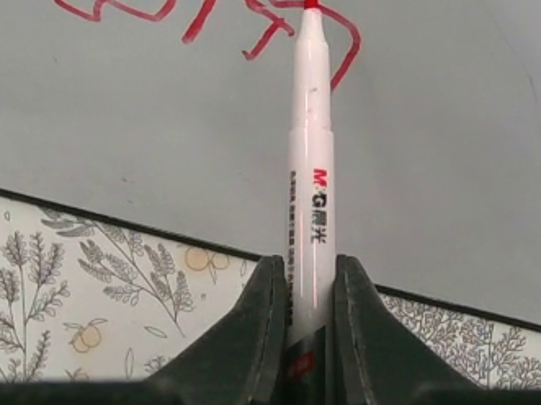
[INFO] depth at the spot at (59, 154) (metres): 0.310
[INFO] extra camera distance the spot at (412, 271) compared to the slim white red-tipped marker @ (311, 141) (metres): 0.169
[INFO] camera depth of the spot at (175, 333) (metres): 0.302
[INFO] straight-line distance the slim white red-tipped marker @ (311, 141) to the spot at (344, 309) (metres): 0.039
[INFO] the spot at (30, 338) ↔ the spot at (412, 271) distance (metres): 0.180
[INFO] camera-to-spot at (30, 338) distance (metres): 0.305
[INFO] range delta the spot at (247, 185) minus the spot at (344, 309) (metres): 0.201
[INFO] distance between the spot at (507, 249) and the spot at (175, 333) (metres): 0.161
